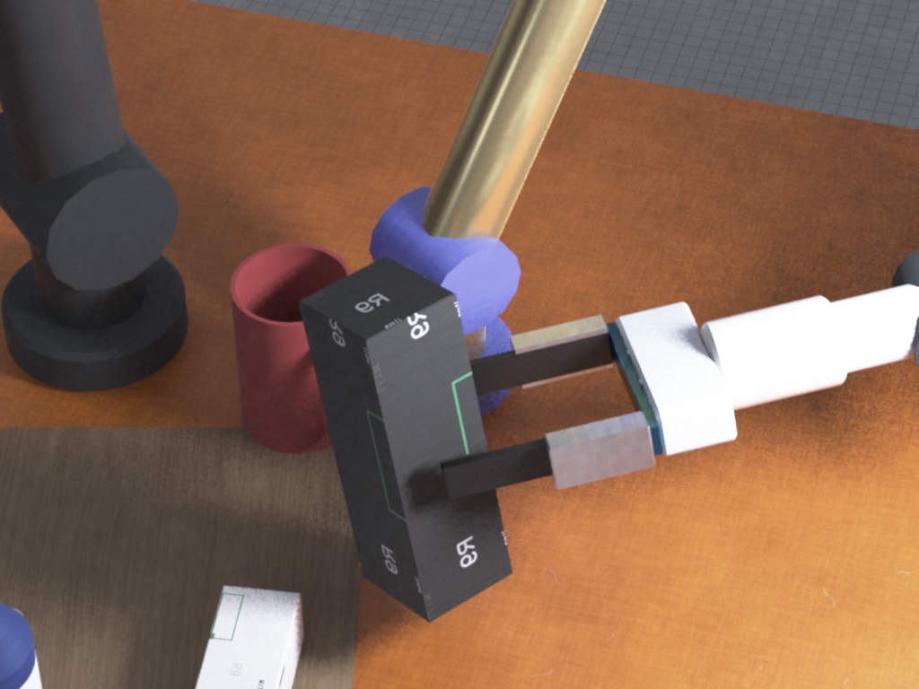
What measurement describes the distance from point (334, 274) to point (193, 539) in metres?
0.19

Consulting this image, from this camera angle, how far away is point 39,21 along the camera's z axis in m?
1.73

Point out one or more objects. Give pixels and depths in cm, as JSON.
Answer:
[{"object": "mug", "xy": [280, 347], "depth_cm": 181.1}]

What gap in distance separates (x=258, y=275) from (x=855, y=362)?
40.1 centimetres

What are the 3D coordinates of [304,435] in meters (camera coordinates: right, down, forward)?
(-0.100, 0.059, 1.864)

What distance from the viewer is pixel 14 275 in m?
1.96

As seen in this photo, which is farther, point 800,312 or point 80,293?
point 80,293

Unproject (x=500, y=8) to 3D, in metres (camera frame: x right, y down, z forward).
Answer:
(0.047, -0.387, 3.339)

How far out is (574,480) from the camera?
5.391ft

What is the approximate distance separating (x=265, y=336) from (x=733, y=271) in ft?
1.21

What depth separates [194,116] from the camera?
2.13 metres

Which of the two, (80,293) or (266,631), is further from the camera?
(80,293)

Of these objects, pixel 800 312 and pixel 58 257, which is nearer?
pixel 800 312

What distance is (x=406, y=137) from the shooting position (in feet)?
6.93

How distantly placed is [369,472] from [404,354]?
3.56 inches

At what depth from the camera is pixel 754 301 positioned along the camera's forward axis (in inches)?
77.86

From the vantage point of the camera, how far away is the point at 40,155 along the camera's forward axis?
5.945 feet

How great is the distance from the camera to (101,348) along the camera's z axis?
190.1 cm
